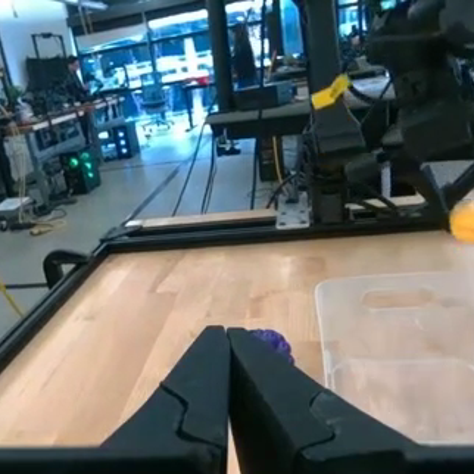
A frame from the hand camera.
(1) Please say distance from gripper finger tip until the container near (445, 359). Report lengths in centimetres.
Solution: ~36.6 cm
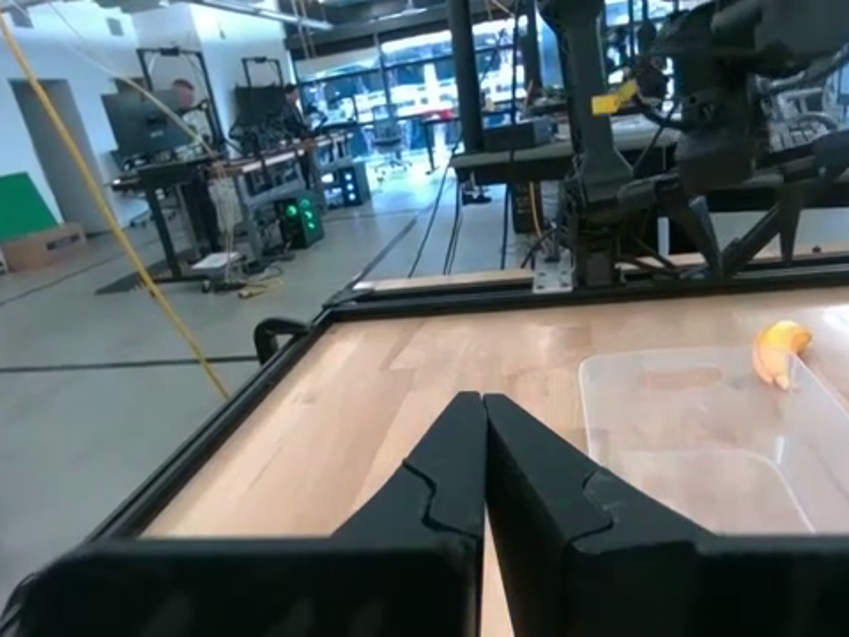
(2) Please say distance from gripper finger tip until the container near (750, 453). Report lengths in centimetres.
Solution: ~37.0 cm
